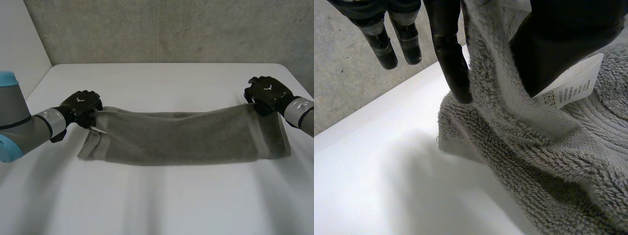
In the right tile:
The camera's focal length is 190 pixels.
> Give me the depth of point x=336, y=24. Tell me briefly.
Roughly 46cm from the viewpoint.
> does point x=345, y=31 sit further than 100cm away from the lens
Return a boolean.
False
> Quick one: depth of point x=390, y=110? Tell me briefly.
Around 41cm.
